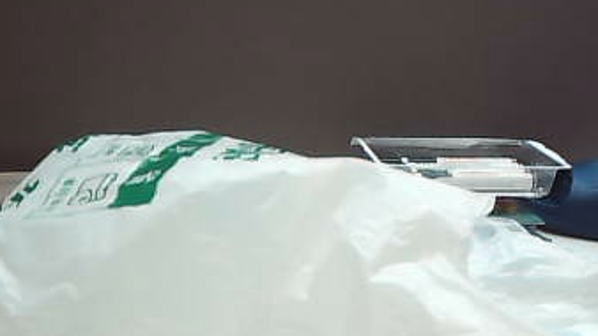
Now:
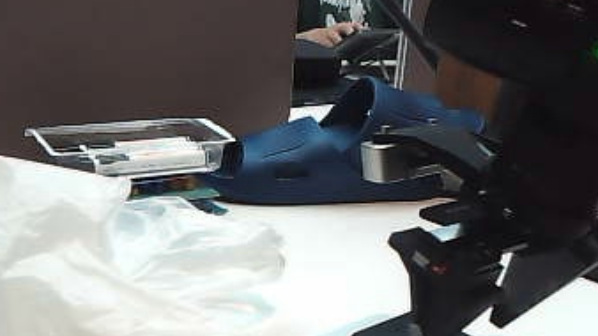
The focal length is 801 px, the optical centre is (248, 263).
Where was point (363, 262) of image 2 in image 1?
out of view
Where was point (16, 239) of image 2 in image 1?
[384, 245]
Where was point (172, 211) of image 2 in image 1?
[504, 233]
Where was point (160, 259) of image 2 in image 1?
[487, 281]
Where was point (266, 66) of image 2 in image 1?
out of view
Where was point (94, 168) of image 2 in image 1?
hidden
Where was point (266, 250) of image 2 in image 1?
out of view
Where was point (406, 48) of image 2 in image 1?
out of view
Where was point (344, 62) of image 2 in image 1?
out of view
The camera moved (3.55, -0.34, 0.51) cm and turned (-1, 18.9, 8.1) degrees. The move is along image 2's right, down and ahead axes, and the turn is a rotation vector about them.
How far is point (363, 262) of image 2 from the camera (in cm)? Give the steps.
Match in image 1: out of view, so can't triangulate
Depth by eye ≈ 69.4 cm
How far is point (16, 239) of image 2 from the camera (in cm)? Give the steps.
Match in image 1: (384, 245)
Lens distortion: small
Without the rotation = (384, 245) rotated by (1, -18.9, -8.1) degrees = (113, 231)
Parallax in x = 113 - 16 = 97 px
Pixels from centre = 113 - 248 = -135 px
Depth = (focal length × move right - pixels from centre × move ahead) / parallax = (801 × 3.55 - (-135) × 0.51) / 97 = (2843.55 - (-68.85)) / 97 = 2912.4 / 97 = 30.0 cm
